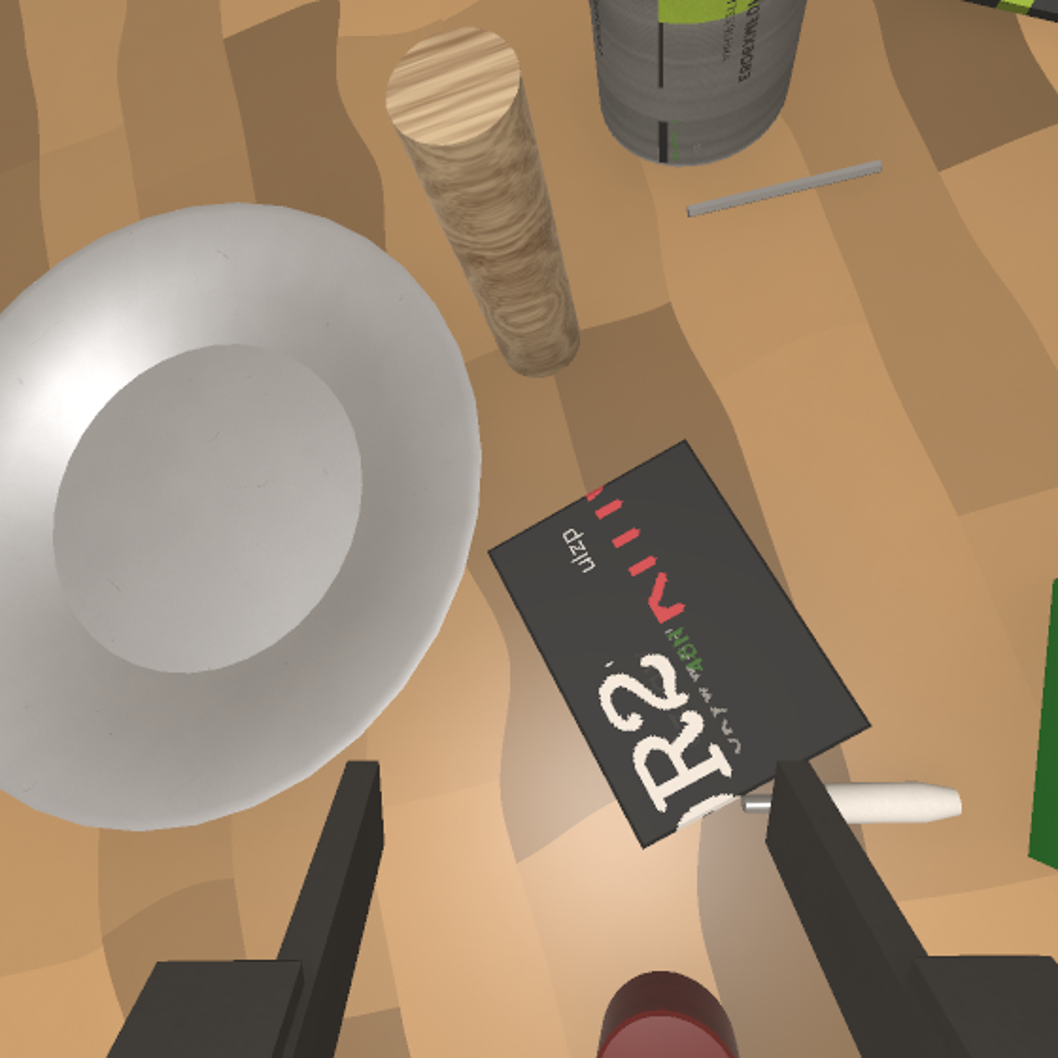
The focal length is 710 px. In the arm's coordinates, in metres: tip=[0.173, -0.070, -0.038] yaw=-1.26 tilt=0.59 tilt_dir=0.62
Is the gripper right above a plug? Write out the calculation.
Plug: at (879, 802)
Going straight down, the gripper lands at: (606, 764)
Gap right in the picture ~ 0.059 m
Gap up in the picture ~ -0.005 m
Picture right, in the arm's axes = (cos(yaw), sin(yaw)) = (cos(-1.26), sin(-1.26)) = (0.306, -0.952)
Picture up, in the arm's axes = (-sin(yaw), cos(yaw)) = (0.952, 0.306)
Move = gap right * picture right + gap up * picture up = 0.059 * (0.306, -0.952) + (-0.005) * (0.952, 0.306) = (0.013, -0.058) m
Goal = tip + move = (0.173, -0.070) + (0.013, -0.058) = (0.186, -0.128) m
Distance to move = sqrt(0.013**2 + (-0.058)**2) = 0.059 m
Lined up (within 0.02 m)? 0.059 >= 0.02, so no
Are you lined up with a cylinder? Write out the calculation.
Cylinder: at (488, 189)
Going straight down, the gripper lands at: (606, 764)
Gap right in the picture ~ -0.012 m
Gap up in the picture ~ 0.103 m
Picture right, in the arm's axes = (cos(yaw), sin(yaw)) = (cos(-1.26), sin(-1.26)) = (0.306, -0.952)
Picture up, in the arm's axes = (-sin(yaw), cos(yaw)) = (0.952, 0.306)
Move = gap right * picture right + gap up * picture up = -0.012 * (0.306, -0.952) + 0.103 * (0.952, 0.306) = (0.094, 0.043) m
Goal = tip + move = (0.173, -0.070) + (0.094, 0.043) = (0.267, -0.027) m
Distance to move = sqrt(0.094**2 + 0.043**2) = 0.103 m
Lined up (within 0.02 m)? 0.103 >= 0.02, so no
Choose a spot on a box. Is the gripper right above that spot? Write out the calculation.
Box: at (673, 643)
Going straight down, the gripper lands at: (606, 764)
Gap right in the picture ~ 0.017 m
Gap up in the picture ~ 0.026 m
Picture right, in the arm's axes = (cos(yaw), sin(yaw)) = (cos(-1.26), sin(-1.26)) = (0.306, -0.952)
Picture up, in the arm's axes = (-sin(yaw), cos(yaw)) = (0.952, 0.306)
Move = gap right * picture right + gap up * picture up = 0.017 * (0.306, -0.952) + 0.026 * (0.952, 0.306) = (0.030, -0.008) m
Goal = tip + move = (0.173, -0.070) + (0.030, -0.008) = (0.203, -0.078) m
Distance to move = sqrt(0.030**2 + (-0.008)**2) = 0.031 m
Lined up (within 0.02 m)? 0.031 >= 0.02, so no
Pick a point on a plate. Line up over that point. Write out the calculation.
Plate: at (220, 511)
Going straight down, the gripper lands at: (606, 764)
Gap right in the picture ~ -0.107 m
Gap up in the picture ~ 0.068 m
Picture right, in the arm's axes = (cos(yaw), sin(yaw)) = (cos(-1.26), sin(-1.26)) = (0.306, -0.952)
Picture up, in the arm's axes = (-sin(yaw), cos(yaw)) = (0.952, 0.306)
Move = gap right * picture right + gap up * picture up = -0.107 * (0.306, -0.952) + 0.068 * (0.952, 0.306) = (0.032, 0.123) m
Goal = tip + move = (0.173, -0.070) + (0.032, 0.123) = (0.205, 0.053) m
Distance to move = sqrt(0.032**2 + 0.123**2) = 0.127 m
Lined up before moving (within 0.02 m)? 0.127 >= 0.02, so no
